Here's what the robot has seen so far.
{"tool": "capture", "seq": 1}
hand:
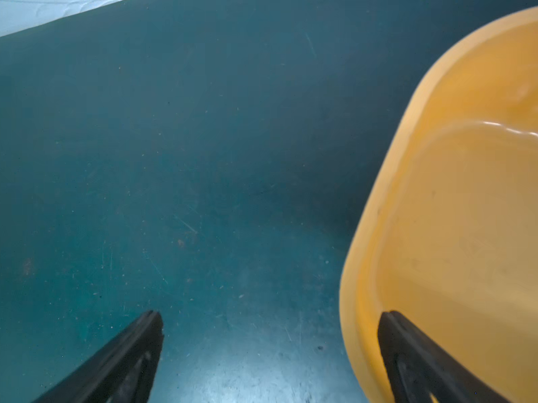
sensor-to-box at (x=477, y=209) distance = 5.4 in
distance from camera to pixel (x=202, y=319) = 7.1 in
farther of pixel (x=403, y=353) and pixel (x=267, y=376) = pixel (x=267, y=376)
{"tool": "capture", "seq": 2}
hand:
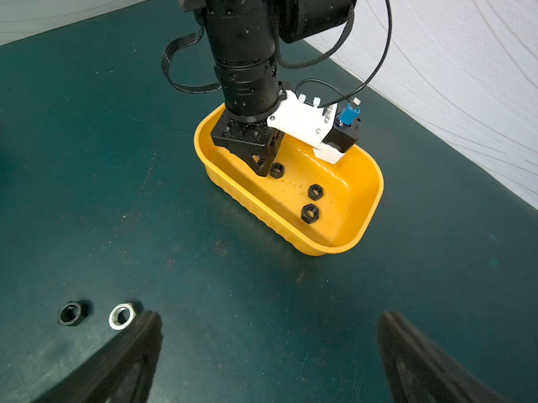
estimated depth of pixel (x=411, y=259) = 13.8 in
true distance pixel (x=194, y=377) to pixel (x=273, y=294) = 4.6 in
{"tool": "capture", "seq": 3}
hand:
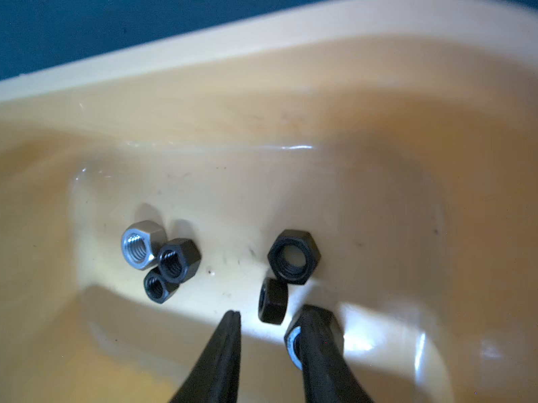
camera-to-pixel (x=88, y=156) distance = 5.7 in
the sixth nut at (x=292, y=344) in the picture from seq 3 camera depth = 4.0 in
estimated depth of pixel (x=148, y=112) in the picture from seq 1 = 9.2 in
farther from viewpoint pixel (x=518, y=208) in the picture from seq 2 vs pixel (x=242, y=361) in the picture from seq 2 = pixel (x=518, y=208) in the picture from seq 2
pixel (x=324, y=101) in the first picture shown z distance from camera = 7.0 in
